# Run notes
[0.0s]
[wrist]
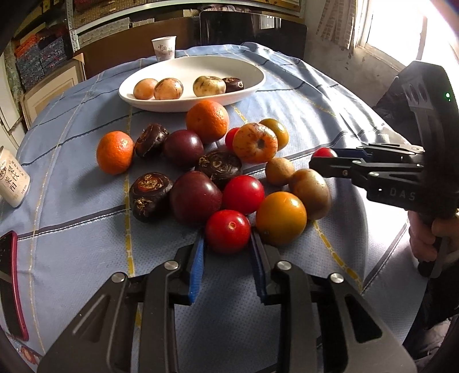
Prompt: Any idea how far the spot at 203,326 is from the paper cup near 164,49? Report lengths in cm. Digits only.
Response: 58.3

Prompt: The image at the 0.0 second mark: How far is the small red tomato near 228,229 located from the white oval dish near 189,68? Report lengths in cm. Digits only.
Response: 38.5

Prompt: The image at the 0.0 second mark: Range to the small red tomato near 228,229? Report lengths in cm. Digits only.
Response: 10.4

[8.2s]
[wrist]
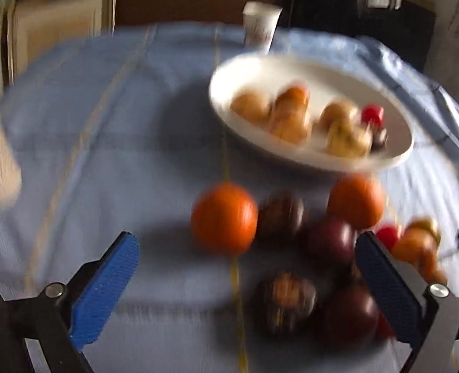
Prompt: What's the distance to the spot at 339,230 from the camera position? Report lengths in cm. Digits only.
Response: 17.3

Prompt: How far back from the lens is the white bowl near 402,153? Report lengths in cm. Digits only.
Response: 24.2

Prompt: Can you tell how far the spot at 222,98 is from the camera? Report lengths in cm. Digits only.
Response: 29.0

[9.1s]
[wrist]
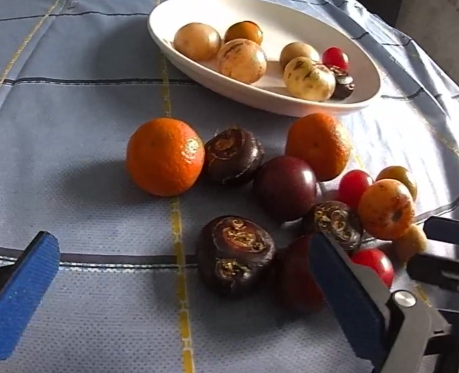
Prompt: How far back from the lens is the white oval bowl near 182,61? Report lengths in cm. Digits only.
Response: 22.1

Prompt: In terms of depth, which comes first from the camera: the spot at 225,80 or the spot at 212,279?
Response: spot at 212,279

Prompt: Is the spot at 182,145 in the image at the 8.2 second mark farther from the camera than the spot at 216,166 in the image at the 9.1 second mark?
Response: yes

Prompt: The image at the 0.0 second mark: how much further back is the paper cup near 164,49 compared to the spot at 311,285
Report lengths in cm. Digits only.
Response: 29.4

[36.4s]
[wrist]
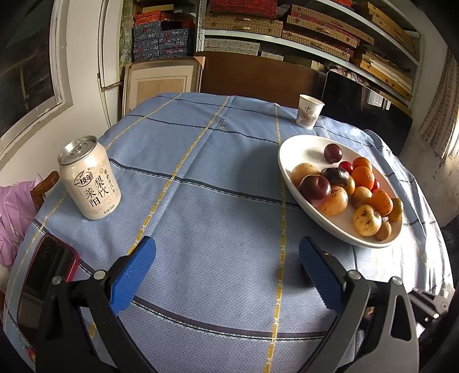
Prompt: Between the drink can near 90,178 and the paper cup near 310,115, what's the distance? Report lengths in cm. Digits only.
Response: 48.4

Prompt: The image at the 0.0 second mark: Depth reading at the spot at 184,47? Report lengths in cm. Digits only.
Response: 96.4

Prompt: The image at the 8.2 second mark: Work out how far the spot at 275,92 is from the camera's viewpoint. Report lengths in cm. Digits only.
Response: 35.5

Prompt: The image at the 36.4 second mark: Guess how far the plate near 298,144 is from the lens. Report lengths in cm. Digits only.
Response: 30.1

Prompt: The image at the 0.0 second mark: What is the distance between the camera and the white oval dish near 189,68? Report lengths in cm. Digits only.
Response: 32.9

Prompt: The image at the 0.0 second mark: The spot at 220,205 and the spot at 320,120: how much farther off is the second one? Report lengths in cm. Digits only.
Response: 11.3

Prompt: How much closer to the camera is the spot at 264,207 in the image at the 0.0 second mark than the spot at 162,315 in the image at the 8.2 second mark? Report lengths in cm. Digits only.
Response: 3.6

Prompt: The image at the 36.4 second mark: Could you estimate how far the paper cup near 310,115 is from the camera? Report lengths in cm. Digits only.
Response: 40.4

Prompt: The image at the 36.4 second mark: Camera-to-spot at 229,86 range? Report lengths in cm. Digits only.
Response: 111.9

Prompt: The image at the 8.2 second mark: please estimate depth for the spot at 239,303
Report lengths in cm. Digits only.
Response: 16.7

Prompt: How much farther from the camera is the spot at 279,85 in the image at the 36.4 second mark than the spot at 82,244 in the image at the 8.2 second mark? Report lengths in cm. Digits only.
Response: 87.9

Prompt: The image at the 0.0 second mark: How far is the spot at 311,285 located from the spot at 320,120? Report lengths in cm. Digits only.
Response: 26.7

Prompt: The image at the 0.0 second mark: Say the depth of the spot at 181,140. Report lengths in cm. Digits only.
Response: 15.4

